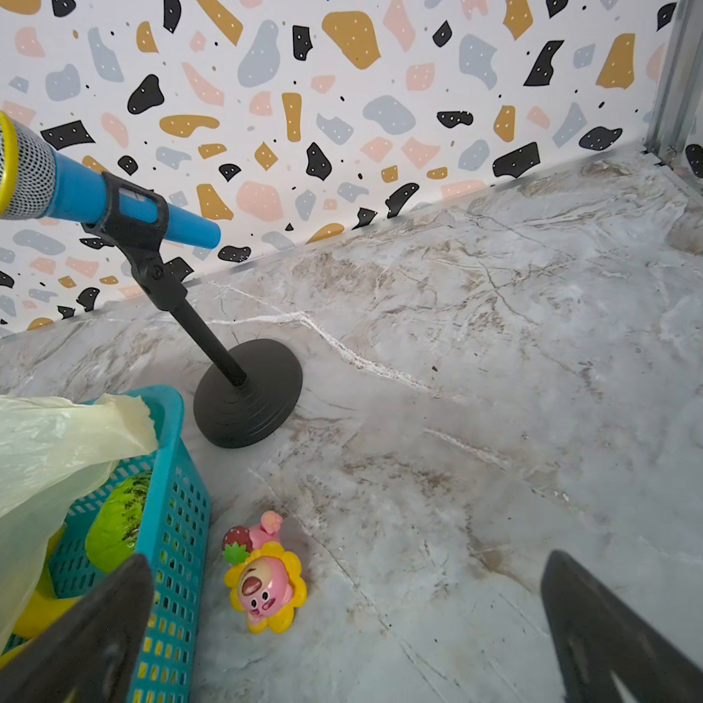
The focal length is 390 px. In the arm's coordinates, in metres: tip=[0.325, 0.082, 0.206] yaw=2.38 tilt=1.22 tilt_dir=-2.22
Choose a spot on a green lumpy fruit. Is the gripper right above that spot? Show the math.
Green lumpy fruit: at (112, 535)
Where the gripper would land: (442, 664)
Error right in the image ≈ -0.201 m
Error up in the image ≈ 0.068 m
Image right, in the arm's axes = (cos(yaw), sin(yaw)) = (cos(2.38), sin(2.38)) = (-0.724, 0.690)
Image up, in the arm's axes = (-sin(yaw), cos(yaw)) = (-0.690, -0.724)
Move = error right × image right + error up × image up = -0.201 × (-0.724, 0.690) + 0.068 × (-0.690, -0.724) = (0.099, -0.188) m
Goal = tip + move = (0.325, 0.082) + (0.099, -0.188) = (0.424, -0.106) m
Distance to move = √(0.099² + (-0.188)²) = 0.212 m
Lined up (within 0.02 m)? 0.212 ≥ 0.02, so no
